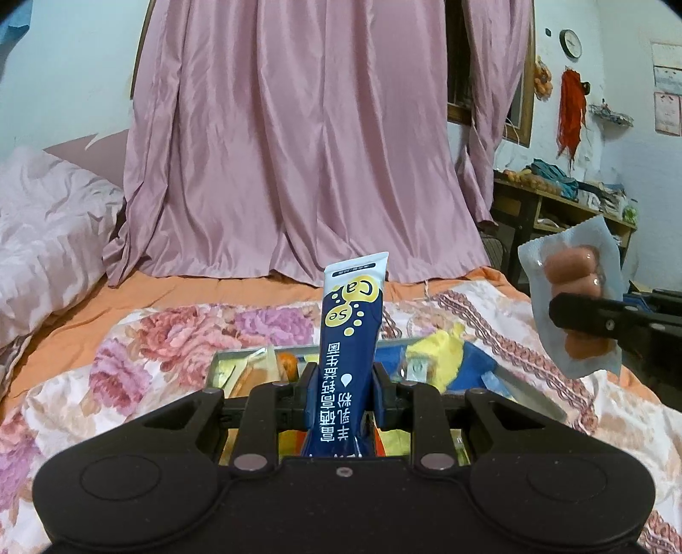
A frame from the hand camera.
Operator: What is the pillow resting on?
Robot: The bed.
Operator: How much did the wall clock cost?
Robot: Can't tell from the photo.
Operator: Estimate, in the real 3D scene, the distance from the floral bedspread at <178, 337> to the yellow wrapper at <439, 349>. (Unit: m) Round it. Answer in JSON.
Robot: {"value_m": 0.39}
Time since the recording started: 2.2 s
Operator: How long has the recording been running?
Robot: 2.2 s
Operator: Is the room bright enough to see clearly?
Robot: Yes, the room is lit well enough to make out most things.
